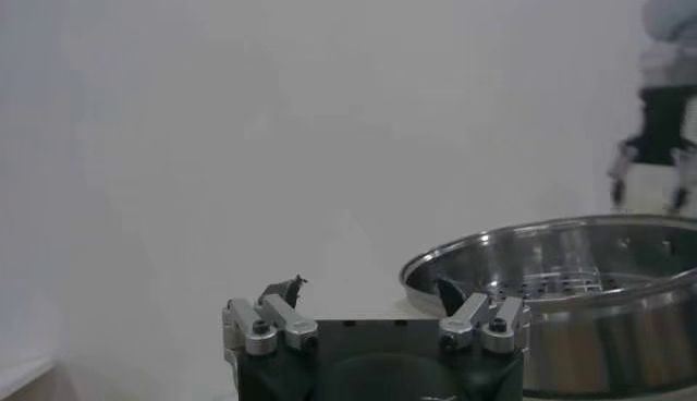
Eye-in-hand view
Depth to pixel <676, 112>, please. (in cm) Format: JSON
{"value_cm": 48.0}
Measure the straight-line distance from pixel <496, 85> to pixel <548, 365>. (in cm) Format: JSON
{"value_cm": 58.3}
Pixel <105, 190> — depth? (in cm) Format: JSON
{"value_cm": 64.6}
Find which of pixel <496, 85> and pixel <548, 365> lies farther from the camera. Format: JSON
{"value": "pixel <496, 85>"}
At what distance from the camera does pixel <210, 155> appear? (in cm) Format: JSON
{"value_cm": 66.1}
